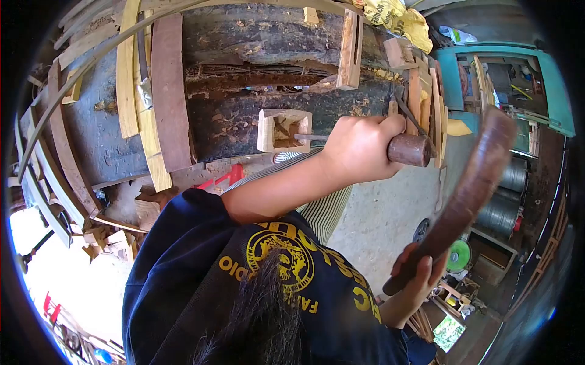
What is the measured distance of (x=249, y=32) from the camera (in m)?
0.31

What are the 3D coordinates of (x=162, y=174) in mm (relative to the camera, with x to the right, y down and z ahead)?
(-272, -18, 317)

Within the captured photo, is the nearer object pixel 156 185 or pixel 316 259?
pixel 316 259

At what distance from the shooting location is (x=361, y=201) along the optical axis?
1.46 meters

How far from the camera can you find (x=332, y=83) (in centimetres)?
43.0

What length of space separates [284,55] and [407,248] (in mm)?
463

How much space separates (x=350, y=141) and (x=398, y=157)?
0.188ft

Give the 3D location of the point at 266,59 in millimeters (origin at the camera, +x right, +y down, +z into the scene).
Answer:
(-64, -288, 361)

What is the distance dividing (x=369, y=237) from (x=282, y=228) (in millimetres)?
1663

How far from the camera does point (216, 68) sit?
66.8cm

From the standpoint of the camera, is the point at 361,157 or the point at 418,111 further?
the point at 418,111

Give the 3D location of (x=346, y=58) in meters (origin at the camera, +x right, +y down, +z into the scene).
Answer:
(0.128, -0.306, 0.371)

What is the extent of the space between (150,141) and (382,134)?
1.332 feet

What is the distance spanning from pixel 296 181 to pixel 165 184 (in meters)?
0.28

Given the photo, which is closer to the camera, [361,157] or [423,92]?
[361,157]

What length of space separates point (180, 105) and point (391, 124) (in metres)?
0.35

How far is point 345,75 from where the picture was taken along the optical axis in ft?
1.25

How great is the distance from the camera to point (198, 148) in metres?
0.35

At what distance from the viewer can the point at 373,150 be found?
0.18 meters

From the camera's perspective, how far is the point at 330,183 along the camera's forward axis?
0.733 feet

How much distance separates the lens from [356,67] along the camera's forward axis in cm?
37.0

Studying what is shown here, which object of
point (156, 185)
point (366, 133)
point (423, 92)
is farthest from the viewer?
point (423, 92)

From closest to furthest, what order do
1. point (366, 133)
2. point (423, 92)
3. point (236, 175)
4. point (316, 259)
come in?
point (366, 133)
point (316, 259)
point (423, 92)
point (236, 175)
